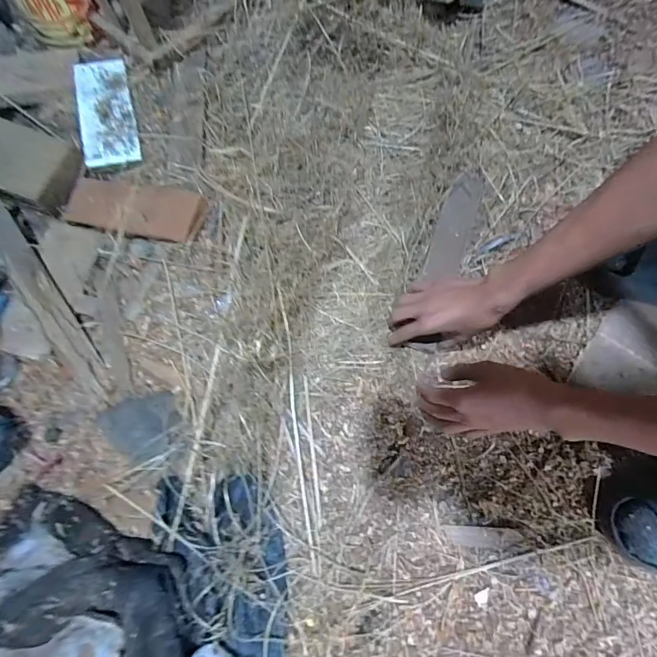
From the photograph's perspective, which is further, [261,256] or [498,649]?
[261,256]

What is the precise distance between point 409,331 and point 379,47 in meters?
0.578

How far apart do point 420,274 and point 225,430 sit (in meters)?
0.366

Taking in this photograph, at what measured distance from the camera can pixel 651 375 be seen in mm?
534

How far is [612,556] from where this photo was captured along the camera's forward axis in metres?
0.478

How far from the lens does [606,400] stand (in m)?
0.336

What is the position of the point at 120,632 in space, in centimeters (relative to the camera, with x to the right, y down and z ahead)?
(-21.9, 32.0, 41.5)

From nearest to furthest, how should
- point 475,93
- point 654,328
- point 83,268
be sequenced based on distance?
1. point 654,328
2. point 83,268
3. point 475,93

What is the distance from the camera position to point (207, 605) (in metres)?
0.455

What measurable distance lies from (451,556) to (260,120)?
753mm

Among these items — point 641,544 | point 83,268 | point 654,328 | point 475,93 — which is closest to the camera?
point 641,544

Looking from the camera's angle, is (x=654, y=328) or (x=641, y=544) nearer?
(x=641, y=544)

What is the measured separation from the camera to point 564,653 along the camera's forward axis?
0.453 metres

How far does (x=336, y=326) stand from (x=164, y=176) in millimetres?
412

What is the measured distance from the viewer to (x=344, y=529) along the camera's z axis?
1.659ft

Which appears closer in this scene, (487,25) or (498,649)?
(498,649)

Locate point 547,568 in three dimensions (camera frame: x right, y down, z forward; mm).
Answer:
(265, 290, 477)

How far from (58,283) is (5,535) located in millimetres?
362

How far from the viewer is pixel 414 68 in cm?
75.0

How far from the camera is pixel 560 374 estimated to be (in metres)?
0.555

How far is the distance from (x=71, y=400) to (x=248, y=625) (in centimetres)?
40.3

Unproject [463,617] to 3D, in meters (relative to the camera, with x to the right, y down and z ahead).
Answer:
(0.162, 0.345, 0.471)

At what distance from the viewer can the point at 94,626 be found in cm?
41.7
